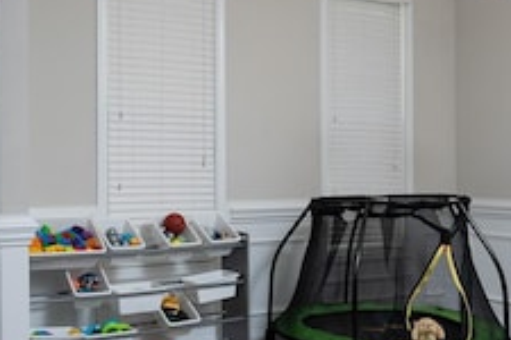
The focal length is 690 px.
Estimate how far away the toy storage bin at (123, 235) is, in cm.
380.7
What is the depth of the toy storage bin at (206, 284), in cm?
381.4
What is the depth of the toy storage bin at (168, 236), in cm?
390.0
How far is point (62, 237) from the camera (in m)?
3.602
